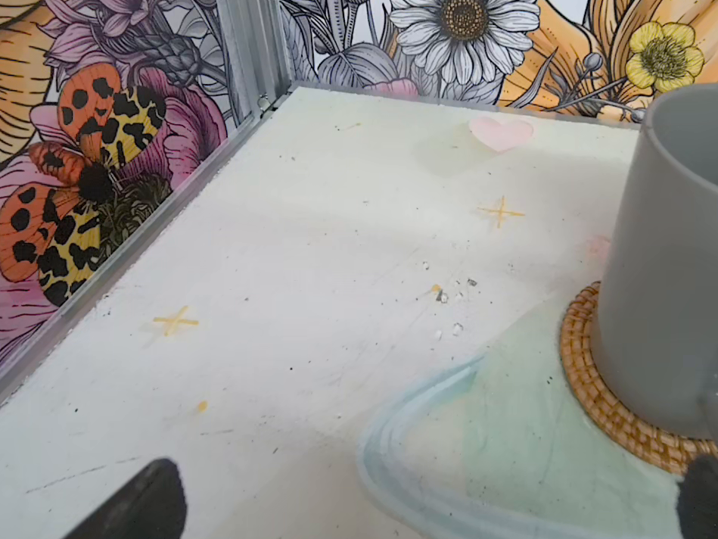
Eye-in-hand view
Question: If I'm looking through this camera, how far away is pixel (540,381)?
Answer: about 0.237 meters

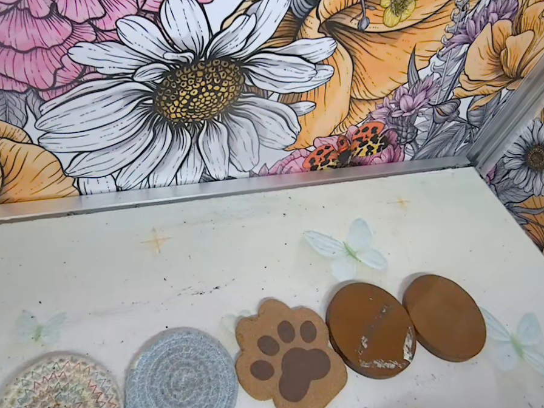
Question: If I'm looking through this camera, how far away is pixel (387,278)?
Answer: about 0.537 meters

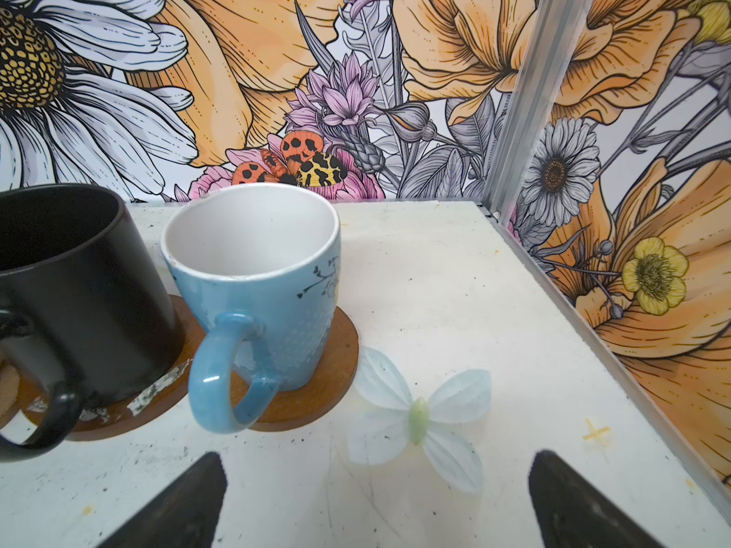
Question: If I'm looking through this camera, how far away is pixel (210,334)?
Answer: about 0.127 meters

